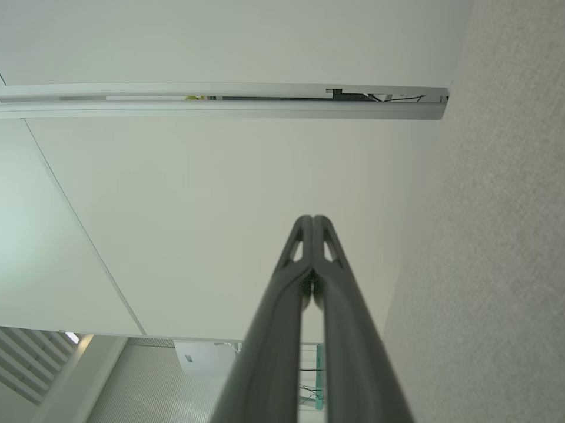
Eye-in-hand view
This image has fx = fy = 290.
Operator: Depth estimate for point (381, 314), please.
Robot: Around 104.7 centimeters.
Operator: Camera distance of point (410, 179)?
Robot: Looks like 70.2 centimeters.
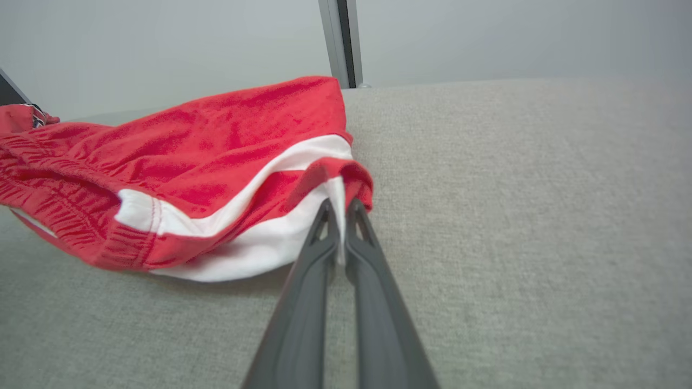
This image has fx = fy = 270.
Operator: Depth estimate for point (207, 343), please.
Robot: Around 12.4 centimeters.
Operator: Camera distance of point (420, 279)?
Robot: Looks like 13.0 centimeters.
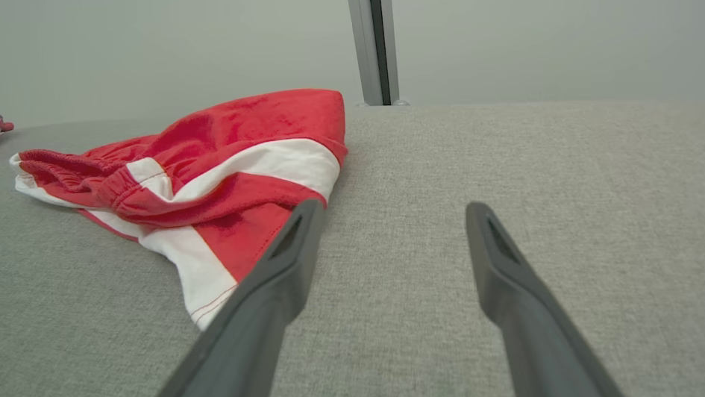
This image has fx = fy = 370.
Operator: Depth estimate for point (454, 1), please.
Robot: Around 57.1 centimeters.
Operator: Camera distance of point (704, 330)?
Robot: Looks like 13.9 centimeters.
